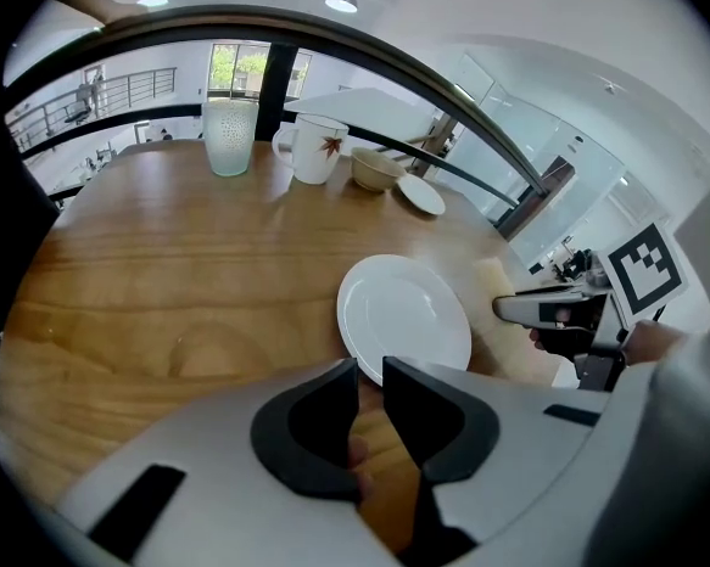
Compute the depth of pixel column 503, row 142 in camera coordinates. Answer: 0.482 metres
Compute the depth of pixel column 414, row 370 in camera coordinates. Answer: 0.081 metres
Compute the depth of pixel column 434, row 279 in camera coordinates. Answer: 0.219 metres
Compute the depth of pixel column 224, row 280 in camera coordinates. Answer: 0.145 metres
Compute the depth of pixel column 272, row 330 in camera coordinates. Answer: 0.138 metres
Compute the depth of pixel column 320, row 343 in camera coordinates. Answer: 0.145 metres
